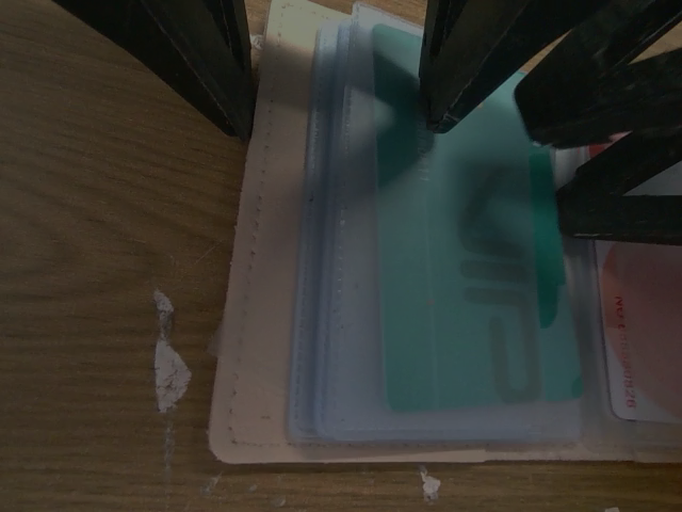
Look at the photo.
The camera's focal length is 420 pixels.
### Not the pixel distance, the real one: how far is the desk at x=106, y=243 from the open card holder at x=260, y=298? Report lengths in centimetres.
3.2 cm

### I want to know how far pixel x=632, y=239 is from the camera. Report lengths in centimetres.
10.0 cm

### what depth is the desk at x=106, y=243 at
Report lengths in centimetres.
8.1 cm

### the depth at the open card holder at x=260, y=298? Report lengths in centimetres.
8.2 cm

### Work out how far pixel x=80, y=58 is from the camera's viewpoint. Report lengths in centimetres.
8.9 cm

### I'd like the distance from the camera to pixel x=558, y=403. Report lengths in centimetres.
9.1 cm

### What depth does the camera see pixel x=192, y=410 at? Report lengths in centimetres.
7.9 cm

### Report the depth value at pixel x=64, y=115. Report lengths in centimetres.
8.5 cm

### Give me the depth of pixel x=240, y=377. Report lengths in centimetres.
7.7 cm

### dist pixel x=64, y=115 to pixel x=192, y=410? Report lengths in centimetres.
6.5 cm

